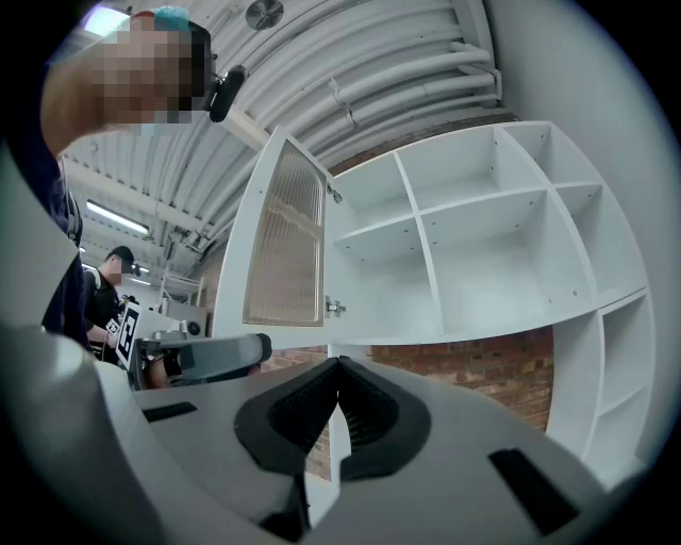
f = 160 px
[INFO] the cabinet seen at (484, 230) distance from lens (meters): 0.426
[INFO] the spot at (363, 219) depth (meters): 0.772
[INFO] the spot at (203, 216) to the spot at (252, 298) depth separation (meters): 1.771
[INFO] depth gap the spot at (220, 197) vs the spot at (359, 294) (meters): 0.712
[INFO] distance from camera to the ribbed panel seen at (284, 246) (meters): 0.358
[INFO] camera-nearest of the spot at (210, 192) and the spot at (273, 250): spot at (273, 250)
